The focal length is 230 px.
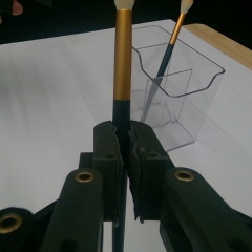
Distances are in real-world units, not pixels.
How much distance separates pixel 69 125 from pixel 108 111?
0.061m

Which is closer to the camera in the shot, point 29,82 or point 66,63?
point 29,82

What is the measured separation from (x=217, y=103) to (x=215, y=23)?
1.276 meters

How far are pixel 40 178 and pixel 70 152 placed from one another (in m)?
0.047

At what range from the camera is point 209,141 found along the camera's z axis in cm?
30.3

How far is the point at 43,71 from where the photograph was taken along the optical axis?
1.298 ft

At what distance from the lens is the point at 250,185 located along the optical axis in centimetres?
26.0

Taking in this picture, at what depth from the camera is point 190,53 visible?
10.59 inches

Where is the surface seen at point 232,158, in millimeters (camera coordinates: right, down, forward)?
(126, 38, 286)

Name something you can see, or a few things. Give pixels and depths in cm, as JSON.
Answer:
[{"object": "brush", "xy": [122, 63], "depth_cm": 8.0}]

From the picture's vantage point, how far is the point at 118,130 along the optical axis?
8.7 centimetres

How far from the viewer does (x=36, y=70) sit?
0.396m

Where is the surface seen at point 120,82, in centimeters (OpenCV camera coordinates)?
(-0.2, -1.5, 8.1)

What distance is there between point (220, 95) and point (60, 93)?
25.4cm

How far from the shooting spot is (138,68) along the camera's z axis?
25.8 cm

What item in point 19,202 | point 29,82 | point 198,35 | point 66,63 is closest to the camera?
point 19,202

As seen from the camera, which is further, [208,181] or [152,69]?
[152,69]

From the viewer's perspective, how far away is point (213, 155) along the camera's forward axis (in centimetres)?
28.6
